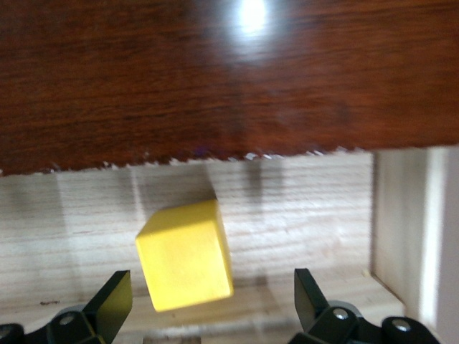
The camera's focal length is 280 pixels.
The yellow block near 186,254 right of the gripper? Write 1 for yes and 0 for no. 0
